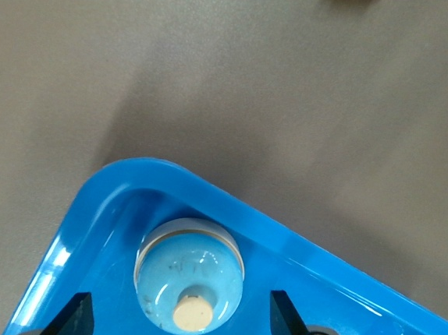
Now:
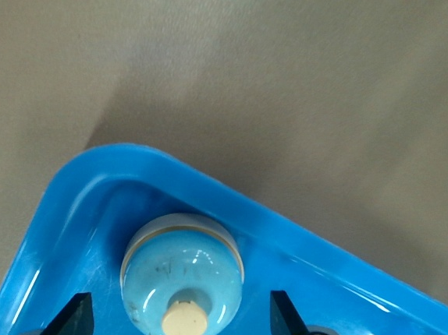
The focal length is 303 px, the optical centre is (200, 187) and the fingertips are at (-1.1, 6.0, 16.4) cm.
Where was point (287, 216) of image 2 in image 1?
[283, 222]
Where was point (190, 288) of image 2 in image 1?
[198, 284]
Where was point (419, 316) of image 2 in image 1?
[401, 317]
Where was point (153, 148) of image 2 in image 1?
[170, 162]
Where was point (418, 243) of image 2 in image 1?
[401, 250]
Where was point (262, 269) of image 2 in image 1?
[261, 269]
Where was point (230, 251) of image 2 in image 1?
[233, 252]
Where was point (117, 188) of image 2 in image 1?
[133, 195]
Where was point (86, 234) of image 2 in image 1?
[104, 234]
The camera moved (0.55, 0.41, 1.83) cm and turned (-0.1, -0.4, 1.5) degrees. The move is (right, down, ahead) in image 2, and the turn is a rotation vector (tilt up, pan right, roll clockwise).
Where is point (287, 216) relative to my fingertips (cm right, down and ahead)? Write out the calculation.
Match in image 1: (283, 222)
Lens distortion: small
Without the rotation = (283, 222) rotated by (0.1, 0.4, -1.5) degrees = (286, 219)
Disparity in y = 219 - 216 = 3 px, too small to triangulate
Depth by eye ≈ 16.6 cm
Right of the camera = (x - centre x) * depth / focal length = (287 - 200) * 16.6 / 303 = 4.8 cm
Down from the camera = (y - centre y) * depth / focal length = (216 - 187) * 16.6 / 303 = 1.6 cm
From the fingertips = (right, down, depth) - fingertips = (4.8, 1.6, 16.6) - (-1.1, 6.0, 16.4) = (5.9, -4.4, 0.2) cm
Would the fingertips close on that exact spot? no
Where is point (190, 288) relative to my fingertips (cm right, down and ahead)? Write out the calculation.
Match in image 1: (198, 284)
Lens distortion: small
Without the rotation = (198, 284) rotated by (0.1, 0.4, -1.5) degrees = (203, 283)
Disparity in x = 203 - 190 = 13 px
Pixels from centre = 203 - 200 = 3 px
Depth = (focal length * move right - pixels from centre * move ahead) / disparity = (303 * 0.55 - 3 * 1.83) / 13 = (166.65 - 5.49) / 13 = 161.16 / 13 = 12.4 cm
Right of the camera = (x - centre x) * depth / focal length = (190 - 200) * 12.4 / 303 = -0.4 cm
Down from the camera = (y - centre y) * depth / focal length = (288 - 187) * 12.4 / 303 = 4.1 cm
From the fingertips = (right, down, depth) - fingertips = (-0.4, 4.1, 12.4) - (-1.1, 6.0, 16.4) = (0.7, -1.9, -4.0) cm
Would the fingertips close on that exact spot? no
